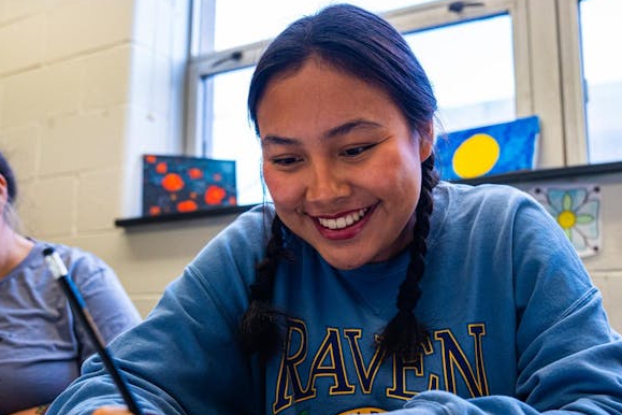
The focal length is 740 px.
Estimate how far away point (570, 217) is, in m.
1.70
